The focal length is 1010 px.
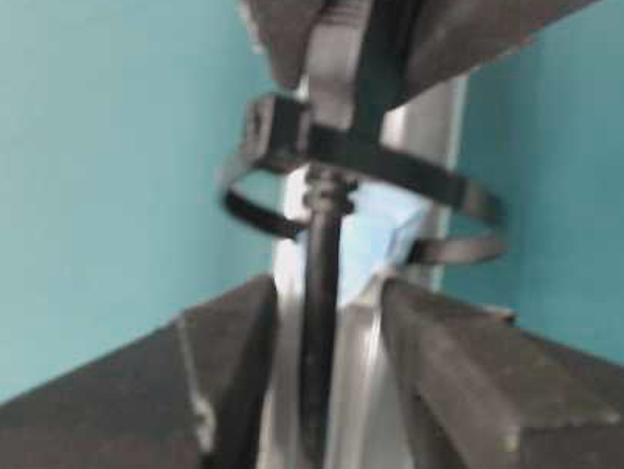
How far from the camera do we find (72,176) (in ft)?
0.666

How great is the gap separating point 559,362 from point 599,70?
0.130 meters

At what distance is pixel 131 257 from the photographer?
201 millimetres

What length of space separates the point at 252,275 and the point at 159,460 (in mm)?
126

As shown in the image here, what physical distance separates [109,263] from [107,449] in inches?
4.98

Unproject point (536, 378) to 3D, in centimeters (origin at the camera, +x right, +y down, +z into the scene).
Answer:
(2.1, 1.3, 9.4)

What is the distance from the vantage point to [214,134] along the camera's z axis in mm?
206

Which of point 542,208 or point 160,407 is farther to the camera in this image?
point 542,208

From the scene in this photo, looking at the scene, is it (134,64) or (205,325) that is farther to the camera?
(134,64)

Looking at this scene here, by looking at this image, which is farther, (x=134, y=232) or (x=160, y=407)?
(x=134, y=232)

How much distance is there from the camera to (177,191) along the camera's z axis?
0.204m

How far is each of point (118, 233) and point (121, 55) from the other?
0.037 m

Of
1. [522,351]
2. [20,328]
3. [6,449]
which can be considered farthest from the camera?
[20,328]

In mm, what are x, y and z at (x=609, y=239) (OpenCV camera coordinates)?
(61, 1, 209)

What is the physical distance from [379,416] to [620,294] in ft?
0.207

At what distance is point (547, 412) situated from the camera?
0.085m

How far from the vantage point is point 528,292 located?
20.5cm

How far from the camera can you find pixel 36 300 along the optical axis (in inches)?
7.81

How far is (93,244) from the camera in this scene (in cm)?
20.1

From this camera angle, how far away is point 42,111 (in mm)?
205

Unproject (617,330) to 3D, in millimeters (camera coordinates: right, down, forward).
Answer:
(62, 19, 206)

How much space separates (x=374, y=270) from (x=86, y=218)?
65 mm

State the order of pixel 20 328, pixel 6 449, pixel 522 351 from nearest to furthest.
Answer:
pixel 6 449
pixel 522 351
pixel 20 328
